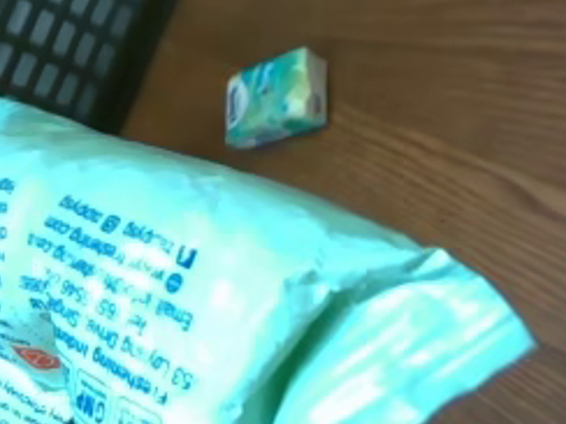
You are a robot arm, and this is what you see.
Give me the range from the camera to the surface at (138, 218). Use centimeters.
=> 7.6 centimeters.
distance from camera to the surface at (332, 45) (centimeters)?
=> It's roughly 53.8 centimeters from the lens.
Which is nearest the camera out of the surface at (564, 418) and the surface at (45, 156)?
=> The closer one is the surface at (45, 156).
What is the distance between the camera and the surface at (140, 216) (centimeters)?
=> Looks like 7.6 centimeters.
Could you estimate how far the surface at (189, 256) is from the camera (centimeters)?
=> It's about 7.1 centimeters away.
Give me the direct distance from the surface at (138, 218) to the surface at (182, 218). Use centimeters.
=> It's about 0.5 centimeters.
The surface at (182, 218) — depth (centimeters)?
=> Close to 7.4 centimeters.
